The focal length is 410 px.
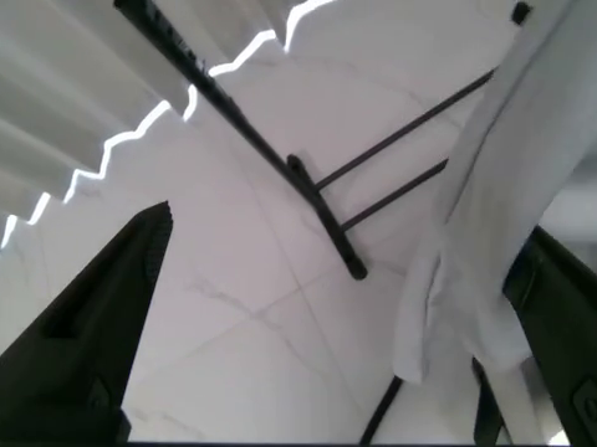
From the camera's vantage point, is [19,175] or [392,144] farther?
[19,175]

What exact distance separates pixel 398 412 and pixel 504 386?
1.033 ft

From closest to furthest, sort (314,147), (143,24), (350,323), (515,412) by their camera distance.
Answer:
(143,24)
(515,412)
(350,323)
(314,147)

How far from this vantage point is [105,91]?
1272 millimetres

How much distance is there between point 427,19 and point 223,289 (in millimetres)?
987

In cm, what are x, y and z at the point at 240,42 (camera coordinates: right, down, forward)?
(-19.4, -60.7, 134.0)

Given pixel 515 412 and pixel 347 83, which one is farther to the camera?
pixel 347 83

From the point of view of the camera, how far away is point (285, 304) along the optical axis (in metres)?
1.060

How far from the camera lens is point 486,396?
2.131 ft

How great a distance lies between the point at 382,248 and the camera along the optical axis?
1.014 m

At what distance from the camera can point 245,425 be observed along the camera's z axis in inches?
39.35

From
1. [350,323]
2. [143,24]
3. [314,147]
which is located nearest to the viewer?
[143,24]

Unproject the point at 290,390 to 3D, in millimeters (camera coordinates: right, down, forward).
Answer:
(-20, 415, 990)

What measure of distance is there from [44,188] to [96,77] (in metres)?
0.465

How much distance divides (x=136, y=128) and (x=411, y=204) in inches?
39.41

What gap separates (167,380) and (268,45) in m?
1.093

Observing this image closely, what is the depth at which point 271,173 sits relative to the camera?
47.09 inches

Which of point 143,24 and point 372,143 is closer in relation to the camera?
point 143,24

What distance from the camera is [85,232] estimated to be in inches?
54.49

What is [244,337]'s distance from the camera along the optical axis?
3.520 ft

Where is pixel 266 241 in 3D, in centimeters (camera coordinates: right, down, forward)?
(-8.9, 5.1, 113.3)

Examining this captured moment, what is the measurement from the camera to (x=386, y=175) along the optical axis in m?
1.070

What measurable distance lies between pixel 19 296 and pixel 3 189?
0.380 m
